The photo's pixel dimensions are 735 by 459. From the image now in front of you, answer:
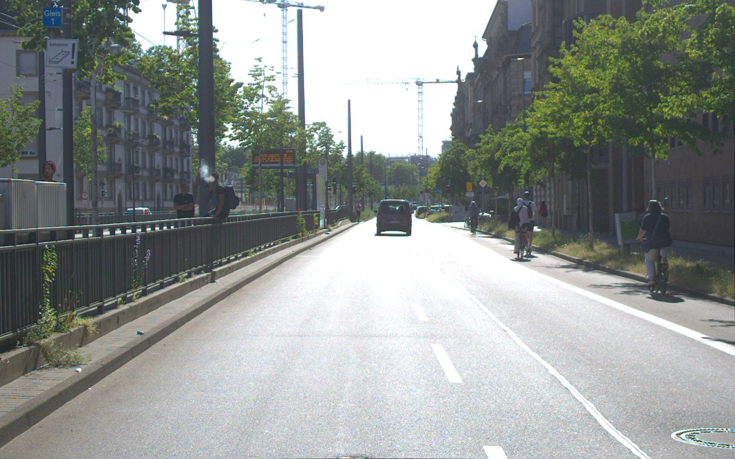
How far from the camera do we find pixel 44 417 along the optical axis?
8.93m

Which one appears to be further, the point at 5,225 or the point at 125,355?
the point at 125,355

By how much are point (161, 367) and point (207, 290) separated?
8634mm

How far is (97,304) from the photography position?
13486mm

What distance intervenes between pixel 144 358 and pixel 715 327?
7.90m

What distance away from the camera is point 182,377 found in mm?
11632

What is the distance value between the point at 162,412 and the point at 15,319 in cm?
163

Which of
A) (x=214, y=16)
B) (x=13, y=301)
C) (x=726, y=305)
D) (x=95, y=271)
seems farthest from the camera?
(x=214, y=16)

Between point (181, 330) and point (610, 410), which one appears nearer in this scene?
point (610, 410)

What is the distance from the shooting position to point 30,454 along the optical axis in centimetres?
807

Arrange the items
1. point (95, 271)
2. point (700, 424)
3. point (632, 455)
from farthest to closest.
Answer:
point (95, 271), point (700, 424), point (632, 455)

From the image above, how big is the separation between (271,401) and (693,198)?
110ft

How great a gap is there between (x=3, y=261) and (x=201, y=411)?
1.95m

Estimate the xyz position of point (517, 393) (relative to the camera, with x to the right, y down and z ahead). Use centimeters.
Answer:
(128, 141, 1103)

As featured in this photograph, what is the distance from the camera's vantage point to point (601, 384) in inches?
453

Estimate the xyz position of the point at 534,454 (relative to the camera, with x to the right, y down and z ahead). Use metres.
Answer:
(1.08, 1.45, 8.33)

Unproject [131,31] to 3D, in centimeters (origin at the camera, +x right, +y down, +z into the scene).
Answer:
(-305, -251, 1711)

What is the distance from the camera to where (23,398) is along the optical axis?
9572 millimetres

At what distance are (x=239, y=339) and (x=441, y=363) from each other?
2997 mm

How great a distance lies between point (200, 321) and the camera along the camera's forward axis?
54.9ft

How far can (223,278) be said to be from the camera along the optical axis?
23303 mm

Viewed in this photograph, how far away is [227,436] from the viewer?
8.71 metres

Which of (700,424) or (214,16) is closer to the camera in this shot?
(700,424)
